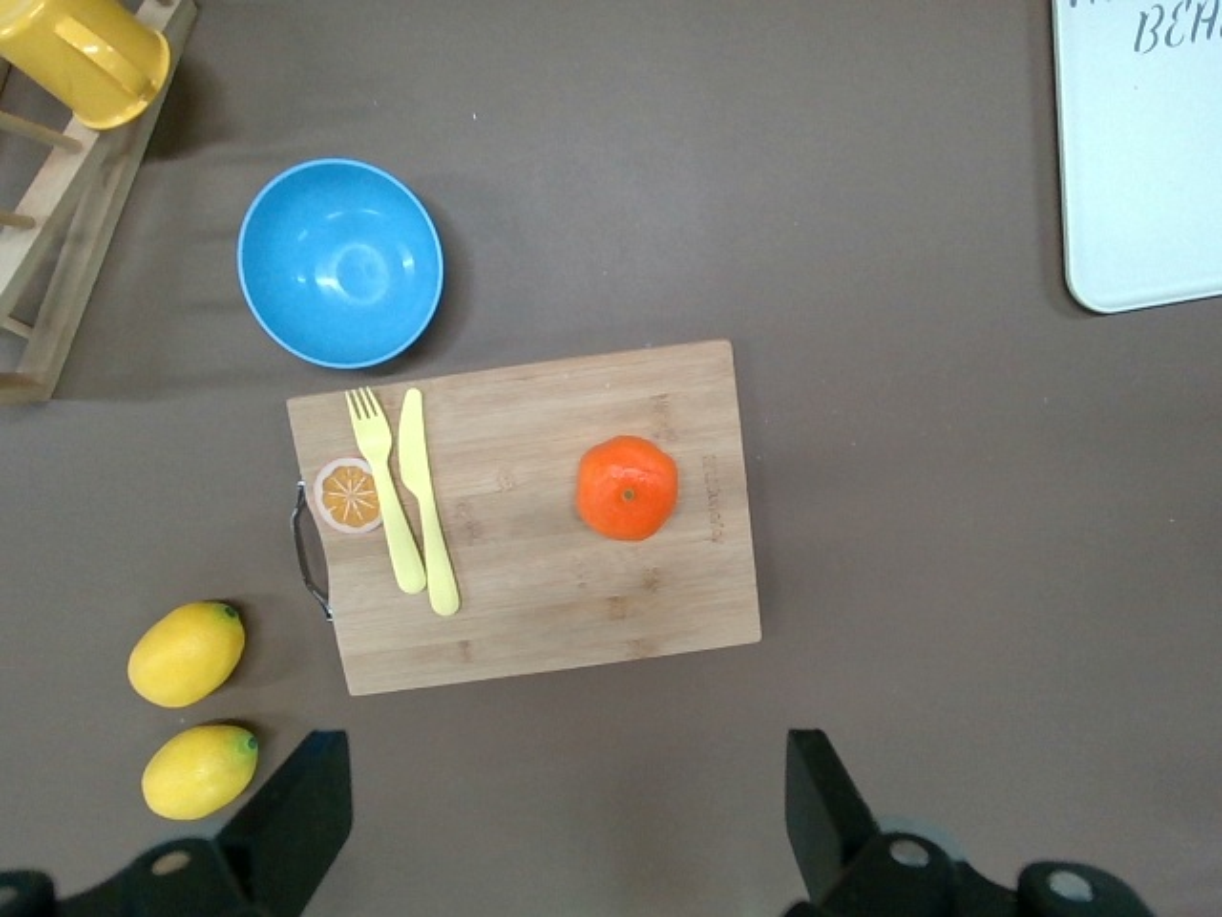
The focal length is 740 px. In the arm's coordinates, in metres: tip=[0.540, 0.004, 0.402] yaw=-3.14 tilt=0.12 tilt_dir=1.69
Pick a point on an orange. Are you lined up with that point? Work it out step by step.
Orange: at (625, 476)
Spot straight below the gripper: (594, 451)
Offset right in the image ~ 0.020 m
Offset up in the image ~ -0.014 m
Image right, in the arm's axes = (cos(yaw), sin(yaw)) = (cos(-3.14), sin(-3.14)) = (-1.000, -0.002)
Image up, in the arm's axes = (-sin(yaw), cos(yaw)) = (0.002, -1.000)
Move = offset right * image right + offset up * image up = 0.020 * (-1.000, -0.002) + (-0.014) * (0.002, -1.000) = (-0.020, 0.014) m
Target = tip + move = (0.540, 0.004) + (-0.020, 0.014) = (0.520, 0.018) m
Distance to move = sqrt((-0.020)**2 + 0.014**2) = 0.024 m
Lined up (within 0.02 m)? 0.024 >= 0.02, so no
